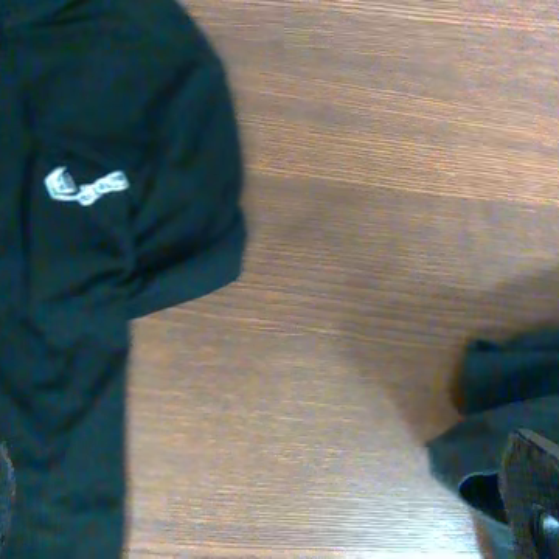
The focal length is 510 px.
Relative to the TCP, is the small white chest logo off to the right? Reply YES or NO.
Answer: NO
Robot self-check: advance 100 mm in gripper direction; still short of the small white chest logo? Reply YES or NO.
Answer: YES
